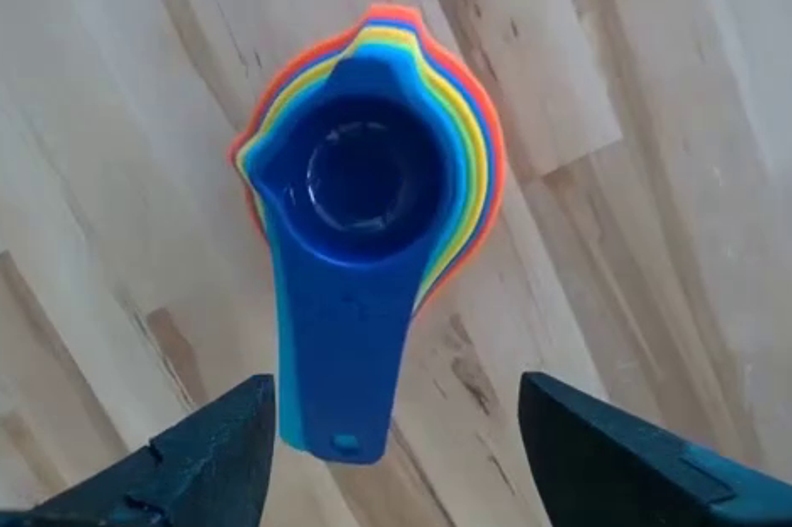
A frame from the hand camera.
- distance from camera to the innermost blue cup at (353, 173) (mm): 170
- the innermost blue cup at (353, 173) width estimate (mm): 50
